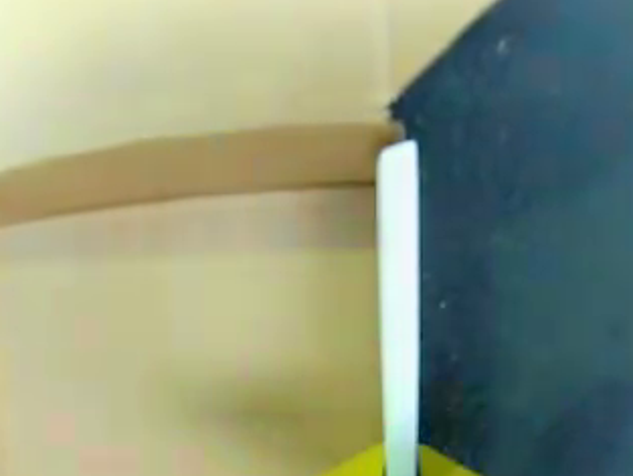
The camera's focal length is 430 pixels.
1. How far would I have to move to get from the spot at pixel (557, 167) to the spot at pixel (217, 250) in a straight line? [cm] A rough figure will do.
9 centimetres.
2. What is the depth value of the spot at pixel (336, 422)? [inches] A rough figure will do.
4 inches.
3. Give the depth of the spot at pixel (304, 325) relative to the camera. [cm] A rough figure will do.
11 centimetres.
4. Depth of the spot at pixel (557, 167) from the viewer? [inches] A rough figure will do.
4 inches.
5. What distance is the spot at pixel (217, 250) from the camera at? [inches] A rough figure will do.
4 inches.
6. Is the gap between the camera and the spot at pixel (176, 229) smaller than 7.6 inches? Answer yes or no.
Yes.
